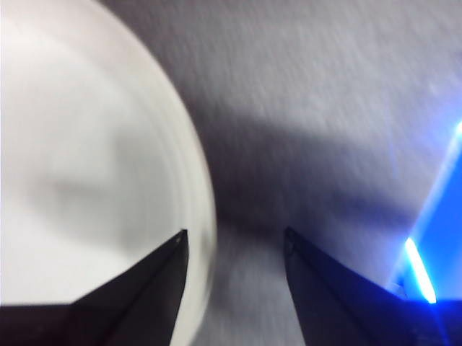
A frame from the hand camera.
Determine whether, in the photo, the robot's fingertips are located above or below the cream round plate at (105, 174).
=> below
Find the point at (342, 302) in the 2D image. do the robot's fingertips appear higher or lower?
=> higher
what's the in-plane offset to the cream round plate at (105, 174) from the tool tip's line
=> left by 2.2 in, then up by 0.8 in
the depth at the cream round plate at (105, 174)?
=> roughly 5.6 in
